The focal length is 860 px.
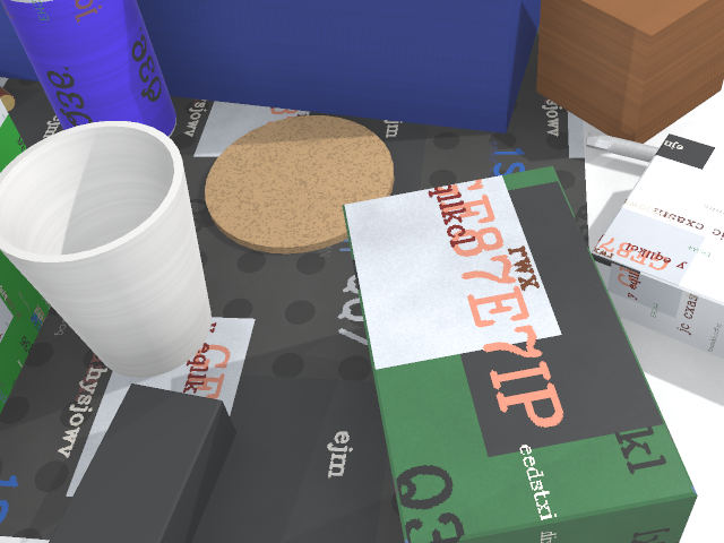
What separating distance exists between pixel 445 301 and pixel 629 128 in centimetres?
16.9

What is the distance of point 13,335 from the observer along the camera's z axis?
1.091 ft

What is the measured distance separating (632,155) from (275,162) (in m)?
0.16

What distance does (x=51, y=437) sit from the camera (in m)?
0.32

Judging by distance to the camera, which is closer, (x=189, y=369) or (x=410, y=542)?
(x=410, y=542)

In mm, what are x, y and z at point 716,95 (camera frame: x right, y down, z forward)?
(164, -81, 398)

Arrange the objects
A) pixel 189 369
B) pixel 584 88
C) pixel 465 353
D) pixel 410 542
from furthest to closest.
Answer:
1. pixel 584 88
2. pixel 189 369
3. pixel 465 353
4. pixel 410 542

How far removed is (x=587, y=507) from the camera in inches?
8.12

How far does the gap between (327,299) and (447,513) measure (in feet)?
0.49

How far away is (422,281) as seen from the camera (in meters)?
0.26

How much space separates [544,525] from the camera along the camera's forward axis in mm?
206

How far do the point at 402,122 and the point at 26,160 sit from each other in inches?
7.03

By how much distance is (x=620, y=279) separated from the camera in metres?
0.31

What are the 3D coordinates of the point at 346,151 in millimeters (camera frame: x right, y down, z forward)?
(-7, -56, 396)

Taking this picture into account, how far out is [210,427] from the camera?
28.6cm

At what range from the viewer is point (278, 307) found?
346mm

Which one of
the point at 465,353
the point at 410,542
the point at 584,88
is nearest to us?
the point at 410,542

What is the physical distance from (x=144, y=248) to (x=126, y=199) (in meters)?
0.06

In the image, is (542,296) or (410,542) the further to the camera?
(542,296)

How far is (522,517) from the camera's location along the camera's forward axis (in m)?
0.21

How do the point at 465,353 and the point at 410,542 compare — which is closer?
the point at 410,542

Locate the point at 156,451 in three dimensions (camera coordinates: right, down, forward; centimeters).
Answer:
(-6.7, 5.9, 28.1)

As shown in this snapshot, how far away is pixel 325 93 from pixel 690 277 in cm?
19.6
